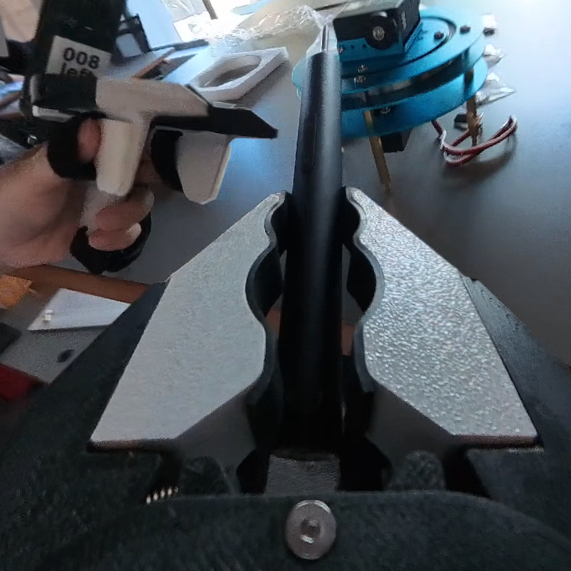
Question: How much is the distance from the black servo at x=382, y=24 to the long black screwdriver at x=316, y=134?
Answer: About 4.8 inches

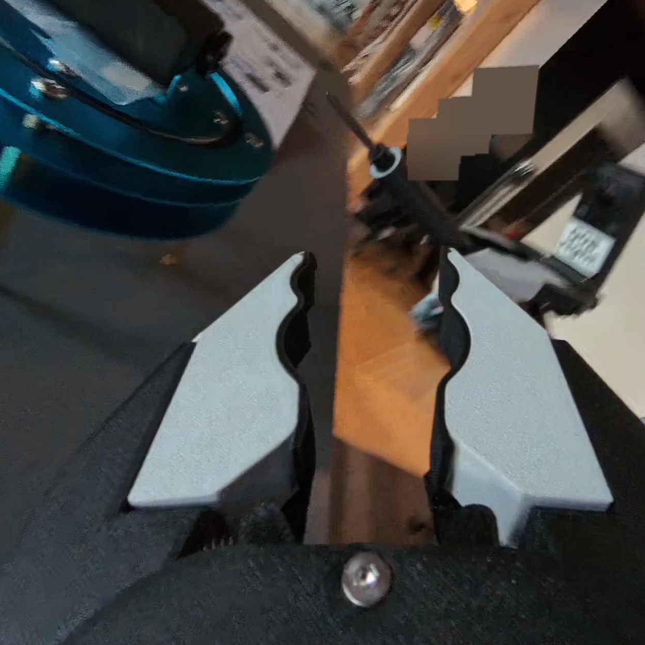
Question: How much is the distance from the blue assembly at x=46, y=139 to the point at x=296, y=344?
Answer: About 3.3 inches

